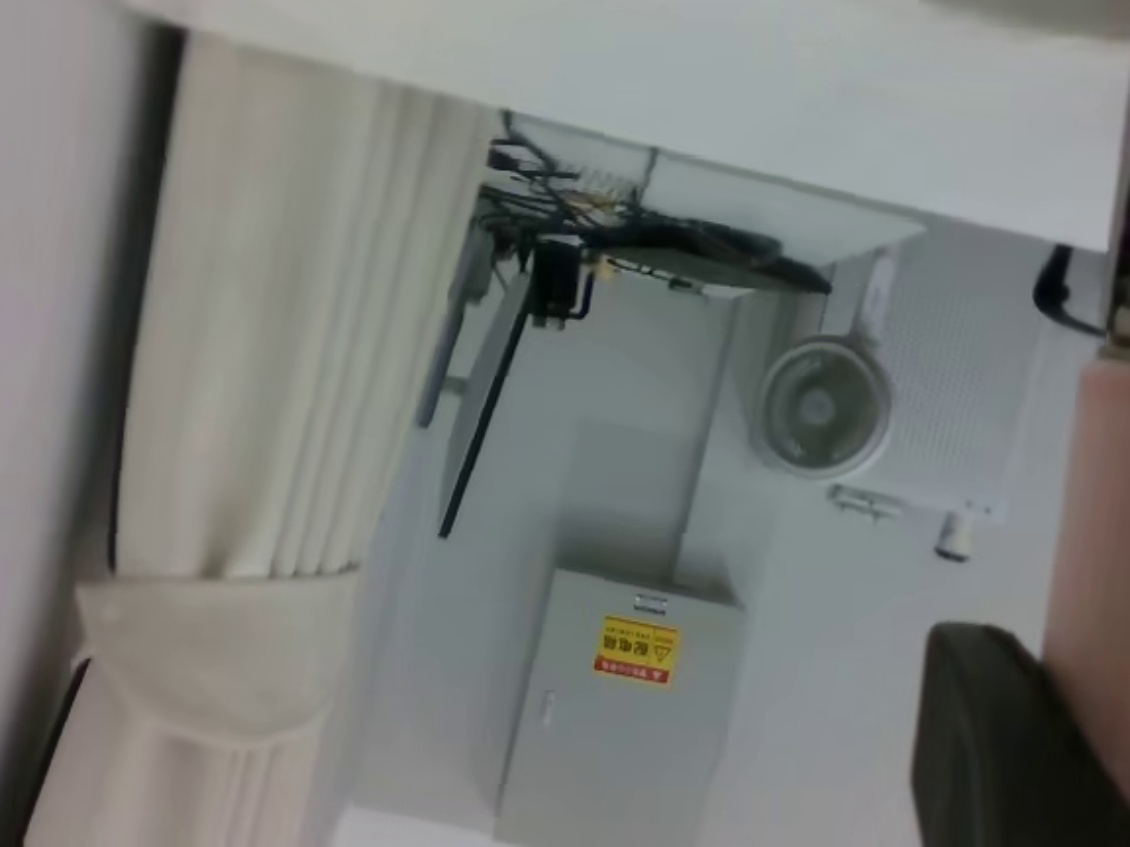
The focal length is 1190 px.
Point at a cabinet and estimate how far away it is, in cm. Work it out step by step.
Location: (616, 708)
Edges: (525, 698), (722, 745)
Span in pixels = √((722 − 525)² + (745 − 698)²) = 203 px
Actual span ≈ 56.6 cm
Distance from the camera = focal length × actual span ÷ span in pixels = 1190 × 56.6 ÷ 203 = 331.8 cm
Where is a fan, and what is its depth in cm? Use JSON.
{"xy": [822, 406], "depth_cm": 291.3}
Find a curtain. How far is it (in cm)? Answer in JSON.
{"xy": [273, 473], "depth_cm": 74.3}
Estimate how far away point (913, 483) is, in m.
2.995
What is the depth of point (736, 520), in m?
3.297
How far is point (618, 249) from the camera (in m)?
1.884
